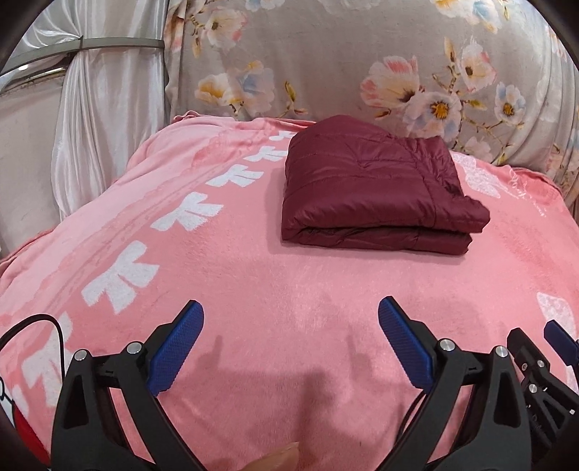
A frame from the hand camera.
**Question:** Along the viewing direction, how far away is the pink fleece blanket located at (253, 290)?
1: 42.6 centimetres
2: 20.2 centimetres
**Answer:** 2: 20.2 centimetres

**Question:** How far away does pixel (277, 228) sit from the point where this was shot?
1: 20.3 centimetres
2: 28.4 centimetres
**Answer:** 2: 28.4 centimetres

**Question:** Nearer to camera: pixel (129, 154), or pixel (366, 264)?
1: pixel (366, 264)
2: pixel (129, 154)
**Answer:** 1: pixel (366, 264)

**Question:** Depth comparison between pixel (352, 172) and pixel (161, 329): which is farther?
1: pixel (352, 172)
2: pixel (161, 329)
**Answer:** 1: pixel (352, 172)

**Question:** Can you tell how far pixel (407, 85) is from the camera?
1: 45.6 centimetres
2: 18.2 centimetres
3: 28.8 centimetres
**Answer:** 1: 45.6 centimetres

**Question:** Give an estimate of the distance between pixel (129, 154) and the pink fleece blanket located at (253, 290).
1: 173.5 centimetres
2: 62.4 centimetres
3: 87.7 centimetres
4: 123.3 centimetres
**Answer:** 2: 62.4 centimetres

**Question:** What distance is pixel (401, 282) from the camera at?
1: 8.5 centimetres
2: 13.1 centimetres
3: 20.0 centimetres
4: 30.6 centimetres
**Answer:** 3: 20.0 centimetres

